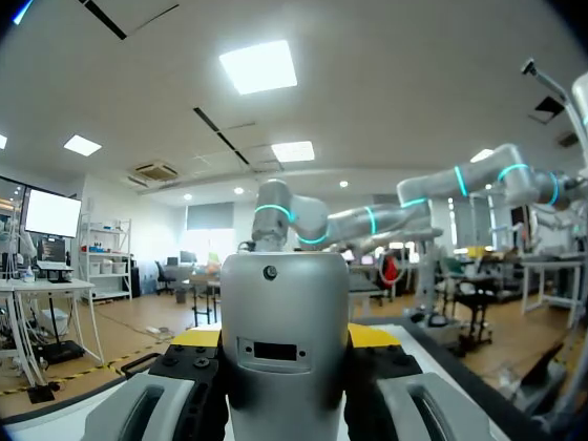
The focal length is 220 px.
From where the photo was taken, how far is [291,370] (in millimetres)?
66

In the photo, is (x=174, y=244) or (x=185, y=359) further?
(x=174, y=244)

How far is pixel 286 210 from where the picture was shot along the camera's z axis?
60.4cm

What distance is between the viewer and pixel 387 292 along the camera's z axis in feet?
13.822

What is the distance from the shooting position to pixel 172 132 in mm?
2534

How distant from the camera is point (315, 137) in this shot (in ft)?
9.864

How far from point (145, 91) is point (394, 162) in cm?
396.6

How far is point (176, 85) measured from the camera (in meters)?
1.704

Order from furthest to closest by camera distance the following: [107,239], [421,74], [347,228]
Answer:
[107,239] → [421,74] → [347,228]

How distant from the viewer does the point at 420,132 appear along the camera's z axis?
2.670m

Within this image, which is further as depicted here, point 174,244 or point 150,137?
point 174,244

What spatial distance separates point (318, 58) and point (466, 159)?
137.29 inches

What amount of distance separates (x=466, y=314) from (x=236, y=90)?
388.0 cm

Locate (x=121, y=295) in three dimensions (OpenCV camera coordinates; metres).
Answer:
(-3.538, 1.498, 3.351)

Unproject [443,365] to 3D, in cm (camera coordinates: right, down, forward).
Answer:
(31.5, 29.7, 30.9)

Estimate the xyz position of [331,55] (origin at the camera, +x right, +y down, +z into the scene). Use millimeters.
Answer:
(333, -1462, 1545)

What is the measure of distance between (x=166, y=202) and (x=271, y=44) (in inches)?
196.57

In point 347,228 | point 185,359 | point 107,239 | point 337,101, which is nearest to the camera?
point 185,359

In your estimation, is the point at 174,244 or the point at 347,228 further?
the point at 174,244

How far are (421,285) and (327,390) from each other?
237.2cm

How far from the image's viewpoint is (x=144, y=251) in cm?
444.7

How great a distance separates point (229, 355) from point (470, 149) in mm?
4365

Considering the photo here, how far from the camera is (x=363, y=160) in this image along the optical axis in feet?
12.230
